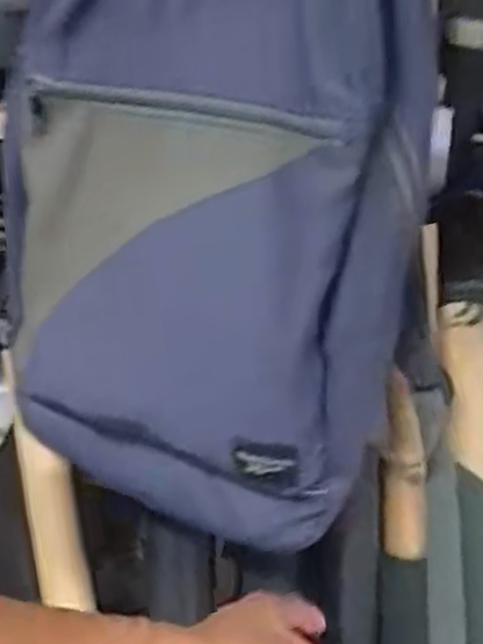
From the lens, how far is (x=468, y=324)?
62.7 cm

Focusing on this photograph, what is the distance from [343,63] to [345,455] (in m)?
0.262

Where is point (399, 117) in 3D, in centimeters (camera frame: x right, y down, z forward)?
(8.8, -11.5, 48.1)

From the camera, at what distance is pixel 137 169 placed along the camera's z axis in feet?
1.797

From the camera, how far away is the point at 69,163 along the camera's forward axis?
0.549 meters

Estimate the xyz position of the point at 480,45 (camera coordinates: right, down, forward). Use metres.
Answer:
(0.205, -0.240, 0.751)

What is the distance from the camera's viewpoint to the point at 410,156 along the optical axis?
494 millimetres

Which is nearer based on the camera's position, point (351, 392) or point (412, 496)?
point (351, 392)

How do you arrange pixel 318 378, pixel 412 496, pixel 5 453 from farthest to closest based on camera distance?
1. pixel 5 453
2. pixel 412 496
3. pixel 318 378

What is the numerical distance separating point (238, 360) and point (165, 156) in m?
0.143

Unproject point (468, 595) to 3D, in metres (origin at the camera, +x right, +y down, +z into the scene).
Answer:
(0.175, 0.214, 0.659)

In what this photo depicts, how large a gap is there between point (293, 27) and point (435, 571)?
0.415m

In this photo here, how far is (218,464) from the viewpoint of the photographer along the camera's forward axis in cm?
59.5

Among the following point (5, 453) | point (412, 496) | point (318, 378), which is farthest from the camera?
point (5, 453)

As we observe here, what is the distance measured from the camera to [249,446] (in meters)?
0.572

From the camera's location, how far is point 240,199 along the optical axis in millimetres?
521

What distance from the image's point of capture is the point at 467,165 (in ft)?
2.565

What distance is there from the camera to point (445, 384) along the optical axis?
0.605 m

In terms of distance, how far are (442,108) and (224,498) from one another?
0.361m

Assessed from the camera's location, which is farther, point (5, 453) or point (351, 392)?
point (5, 453)

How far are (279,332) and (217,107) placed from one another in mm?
148
